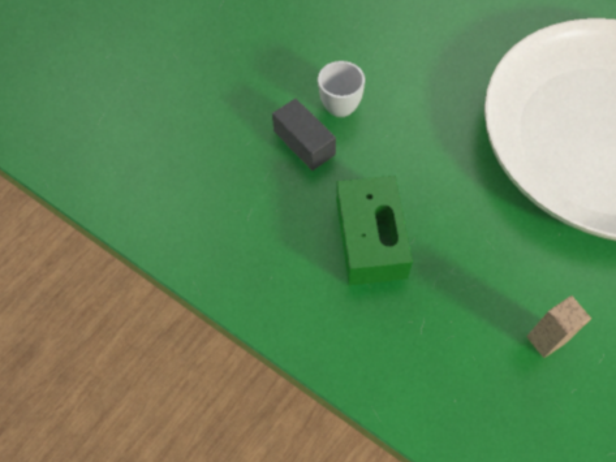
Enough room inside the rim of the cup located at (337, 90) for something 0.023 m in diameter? Yes.
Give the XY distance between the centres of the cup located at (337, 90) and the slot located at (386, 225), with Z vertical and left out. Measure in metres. 0.167
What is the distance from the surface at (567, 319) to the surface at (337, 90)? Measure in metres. 0.335
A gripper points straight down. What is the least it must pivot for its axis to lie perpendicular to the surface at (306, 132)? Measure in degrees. 0
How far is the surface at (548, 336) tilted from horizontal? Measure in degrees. 90
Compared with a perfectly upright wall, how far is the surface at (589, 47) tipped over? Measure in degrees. 63
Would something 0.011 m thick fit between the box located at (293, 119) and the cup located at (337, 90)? Yes.
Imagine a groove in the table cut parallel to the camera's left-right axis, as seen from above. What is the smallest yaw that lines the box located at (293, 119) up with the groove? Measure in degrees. 51
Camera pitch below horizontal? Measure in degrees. 63
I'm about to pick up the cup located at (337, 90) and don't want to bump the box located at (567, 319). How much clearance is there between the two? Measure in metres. 0.278
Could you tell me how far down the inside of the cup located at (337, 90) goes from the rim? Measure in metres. 0.039
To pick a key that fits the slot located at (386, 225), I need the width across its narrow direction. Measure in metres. 0.018
